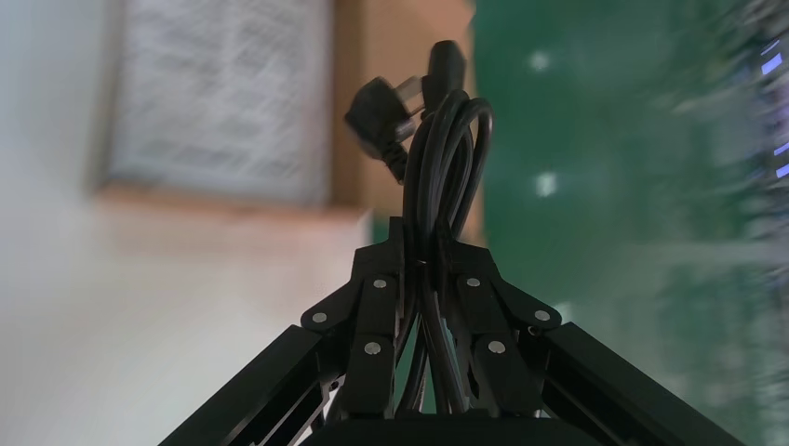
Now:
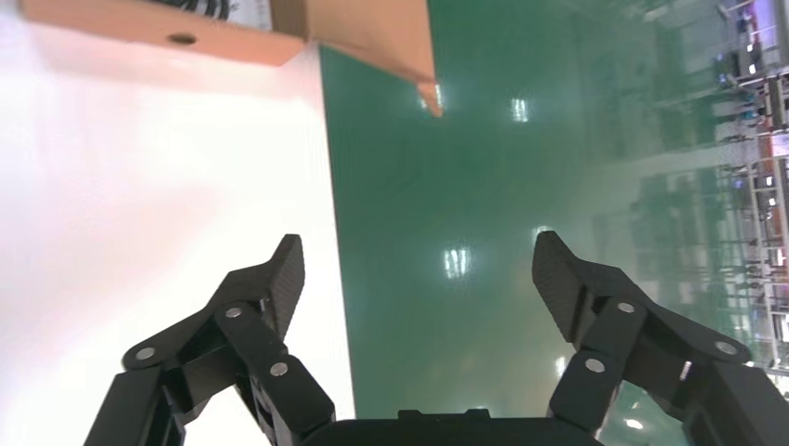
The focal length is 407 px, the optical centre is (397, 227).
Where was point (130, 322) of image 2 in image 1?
out of view
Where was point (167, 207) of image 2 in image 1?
hidden
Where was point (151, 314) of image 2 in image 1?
out of view
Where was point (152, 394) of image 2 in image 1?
on the gripper
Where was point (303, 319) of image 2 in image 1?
out of view
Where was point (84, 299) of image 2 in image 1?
out of view
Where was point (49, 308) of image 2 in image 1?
out of view
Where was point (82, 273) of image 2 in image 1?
out of view
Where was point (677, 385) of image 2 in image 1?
on the gripper
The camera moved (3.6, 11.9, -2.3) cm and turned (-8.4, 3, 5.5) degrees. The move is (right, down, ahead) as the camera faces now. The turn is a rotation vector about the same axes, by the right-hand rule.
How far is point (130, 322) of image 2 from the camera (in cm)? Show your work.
In image 1: out of view, so can't triangulate
Depth ~ 27.5 cm
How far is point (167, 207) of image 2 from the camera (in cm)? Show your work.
In image 1: hidden, so can't triangulate
Depth ~ 29.8 cm
